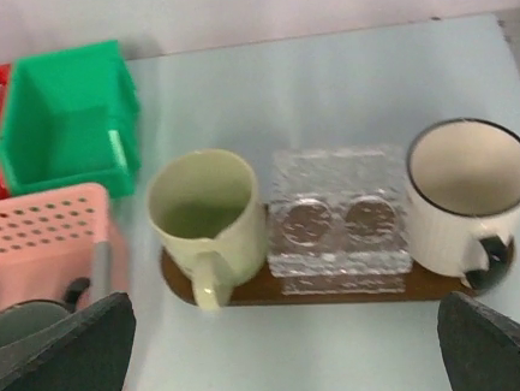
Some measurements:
Input: Measure the straight-line distance from the brown tray at 428,286 to the white mug at 470,163. Measure in mm.
Output: 104 mm
Input: What gripper opening do I need for the cream mug at 204,208? Measure in mm.
Output: 77 mm
Input: How long does the cream mug at 204,208 measure from end to end? Measure in mm.
Output: 114 mm
Input: How far back from the lens is the cream mug at 204,208? Measure in mm.
Output: 447 mm
Input: Estimate how far from the lens the white mug at 470,163 is. Measure in mm.
Output: 401 mm
Input: Checking: how far is the brown tray from my camera right now? Measure in mm.
Output: 423 mm
